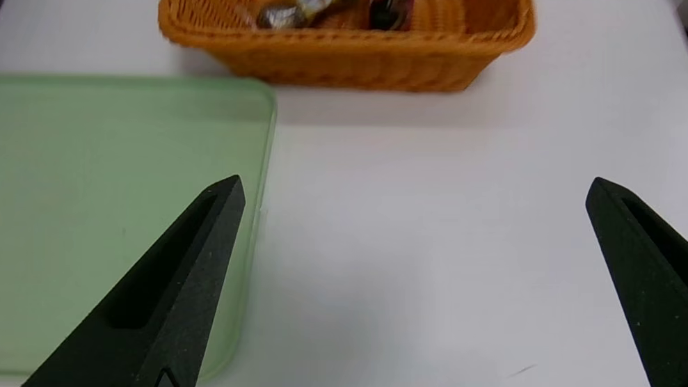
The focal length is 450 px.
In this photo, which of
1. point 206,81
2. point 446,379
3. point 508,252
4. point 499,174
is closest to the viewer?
point 446,379

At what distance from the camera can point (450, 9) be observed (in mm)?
467

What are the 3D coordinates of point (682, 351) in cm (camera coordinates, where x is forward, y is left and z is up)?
(8.0, -6.4, -3.0)

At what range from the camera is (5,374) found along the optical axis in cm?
31.6

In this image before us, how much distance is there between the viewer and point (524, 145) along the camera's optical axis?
1.319ft

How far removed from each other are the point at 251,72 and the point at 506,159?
0.790ft

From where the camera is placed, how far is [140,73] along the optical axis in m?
0.46

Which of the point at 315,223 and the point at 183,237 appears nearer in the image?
the point at 183,237

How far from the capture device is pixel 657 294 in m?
0.09

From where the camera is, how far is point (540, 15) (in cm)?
49.7

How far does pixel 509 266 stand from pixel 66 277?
0.34m

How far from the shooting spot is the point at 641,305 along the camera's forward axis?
0.312 feet

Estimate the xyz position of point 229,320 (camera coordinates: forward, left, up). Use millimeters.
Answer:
(328, 82, -92)

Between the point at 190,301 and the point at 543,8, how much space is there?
53.7cm

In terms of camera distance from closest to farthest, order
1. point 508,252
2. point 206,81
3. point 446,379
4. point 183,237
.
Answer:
point 183,237 → point 446,379 → point 508,252 → point 206,81

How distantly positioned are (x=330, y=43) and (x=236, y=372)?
24.5cm

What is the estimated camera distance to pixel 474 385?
296 millimetres

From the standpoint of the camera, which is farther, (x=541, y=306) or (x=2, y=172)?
(x=2, y=172)

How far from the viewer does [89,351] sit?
0.07 meters

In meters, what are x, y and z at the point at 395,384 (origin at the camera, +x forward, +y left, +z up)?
(0.299, -0.035, -0.129)

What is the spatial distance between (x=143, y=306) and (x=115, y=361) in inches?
0.71

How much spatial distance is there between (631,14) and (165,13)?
1.575 ft

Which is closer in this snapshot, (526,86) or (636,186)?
(636,186)
